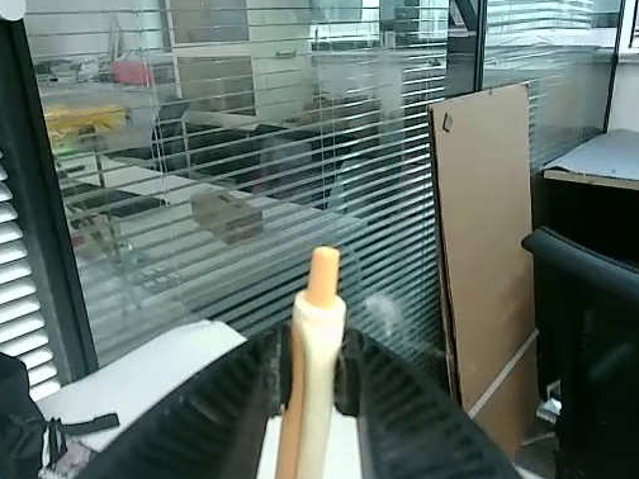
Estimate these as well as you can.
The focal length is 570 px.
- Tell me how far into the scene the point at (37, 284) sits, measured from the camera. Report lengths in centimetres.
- I'd estimate 68.9 centimetres.
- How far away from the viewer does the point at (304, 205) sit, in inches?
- I'd estimate 39.3 inches.
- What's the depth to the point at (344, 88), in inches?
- Approximately 39.6 inches.
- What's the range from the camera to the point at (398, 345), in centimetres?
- I'd say 128.5 centimetres.
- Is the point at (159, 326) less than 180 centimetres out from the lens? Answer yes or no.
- Yes.
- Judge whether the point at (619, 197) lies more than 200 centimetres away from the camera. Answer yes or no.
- No.
